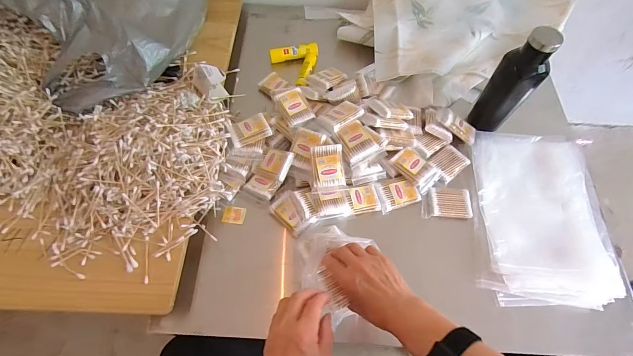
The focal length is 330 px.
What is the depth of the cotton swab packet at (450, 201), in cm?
61.4
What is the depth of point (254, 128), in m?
0.611
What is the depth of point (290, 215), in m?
0.579
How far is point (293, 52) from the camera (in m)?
0.755
